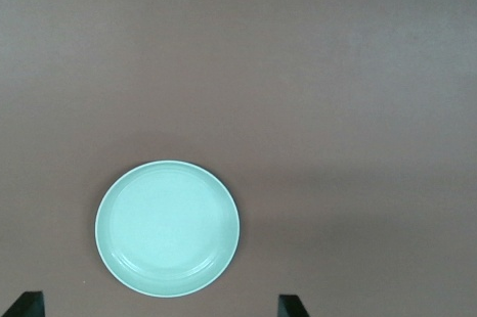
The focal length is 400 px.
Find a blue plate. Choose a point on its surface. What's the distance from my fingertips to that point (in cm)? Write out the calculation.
Where the fingertips would meet: pixel (164, 303), depth ≈ 16.4 cm
Blue plate: pixel (166, 224), depth ≈ 56.4 cm
Ahead = object depth − fingertip depth = 56.4 − 16.4 = 40.0 cm
Right of the fingertips ≈ -2.4 cm
Down from the fingertips ≈ 3.3 cm
Total distance = √(ahead² + right² + down²) = √(40.0² + (-2.4)² + 3.3²) = 40.2 cm
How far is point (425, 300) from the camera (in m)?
0.612
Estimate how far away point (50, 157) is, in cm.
54.2
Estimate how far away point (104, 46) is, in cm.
51.9
